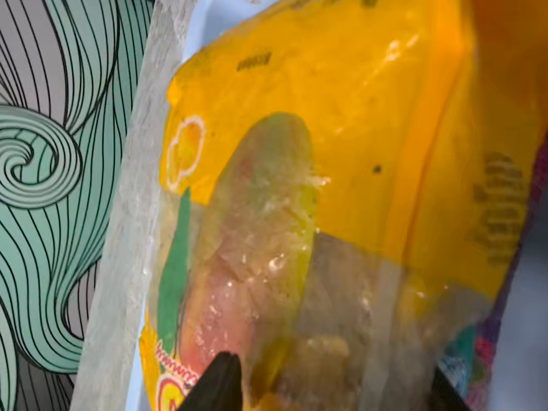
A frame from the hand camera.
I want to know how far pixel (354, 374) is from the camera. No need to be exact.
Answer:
7 centimeters from the camera.
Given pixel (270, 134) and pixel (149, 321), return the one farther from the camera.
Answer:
Pixel (149, 321) is more distant.
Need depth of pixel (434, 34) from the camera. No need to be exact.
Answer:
6 centimeters or so.
